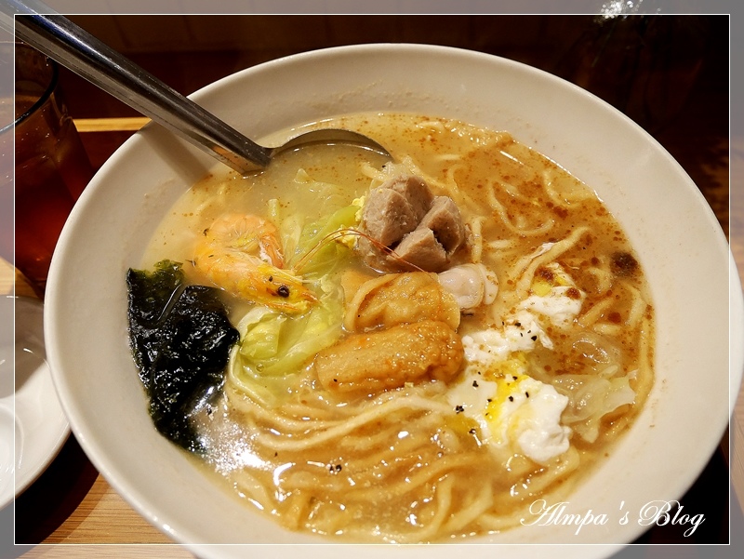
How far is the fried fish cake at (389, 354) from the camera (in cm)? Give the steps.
Edges: (315, 372), (462, 347)
True size ≈ 5.0 cm
Size in pixels = √((462 - 315)² + (372 - 347)²) = 149 px
Focal length ≈ 520 px
Distance from the camera = focal length × true size / size in pixels = 520 × 5.0 / 149 = 17.4 cm
